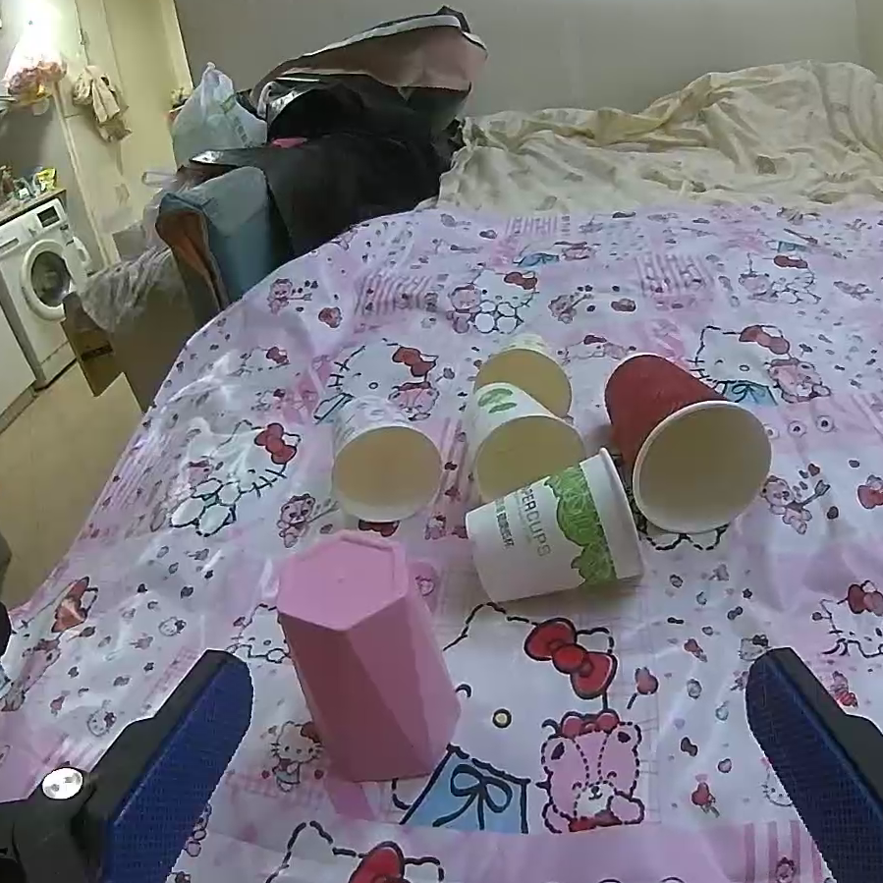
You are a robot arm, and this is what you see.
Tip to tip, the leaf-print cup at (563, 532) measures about 0.08 m.
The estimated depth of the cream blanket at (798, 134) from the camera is 1.17 m.
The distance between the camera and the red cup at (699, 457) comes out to 0.33 m.
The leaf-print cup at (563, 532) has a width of 0.06 m.
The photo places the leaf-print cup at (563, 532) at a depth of 0.29 m.
